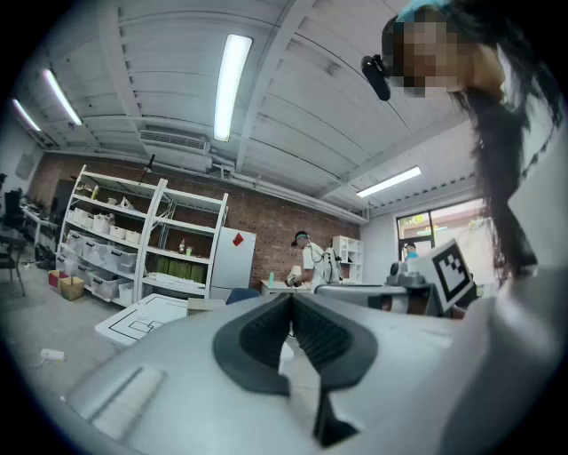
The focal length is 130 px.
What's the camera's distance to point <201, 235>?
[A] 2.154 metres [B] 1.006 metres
A
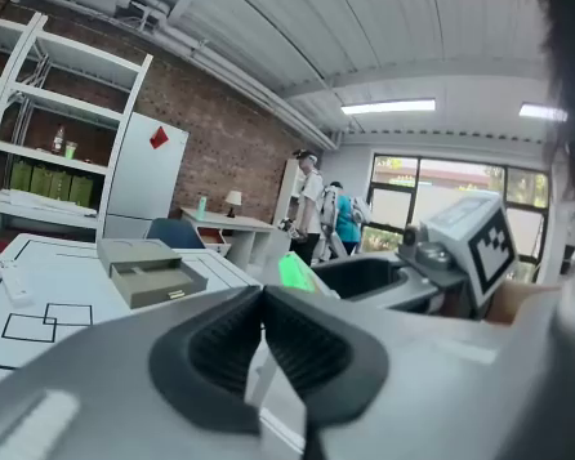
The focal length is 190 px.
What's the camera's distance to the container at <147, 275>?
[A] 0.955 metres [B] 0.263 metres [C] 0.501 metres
C
